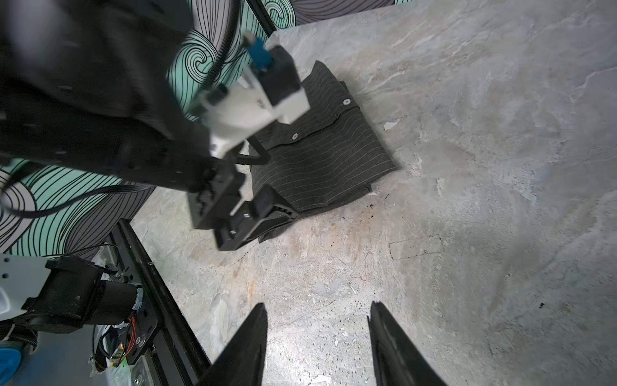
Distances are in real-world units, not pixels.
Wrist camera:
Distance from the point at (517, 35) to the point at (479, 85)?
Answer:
3.7 in.
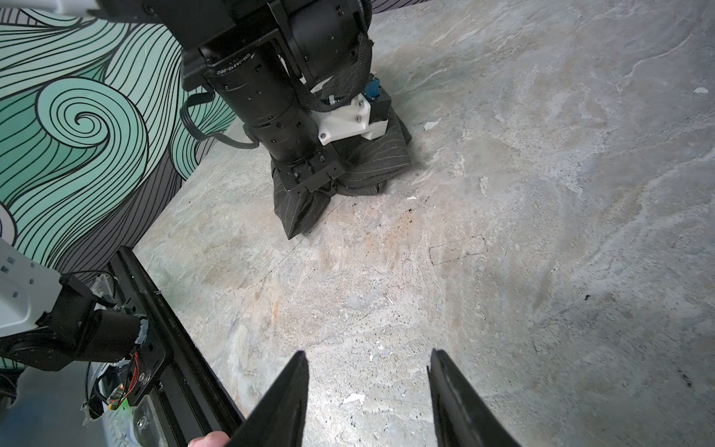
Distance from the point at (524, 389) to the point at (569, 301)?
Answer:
2.8 in.
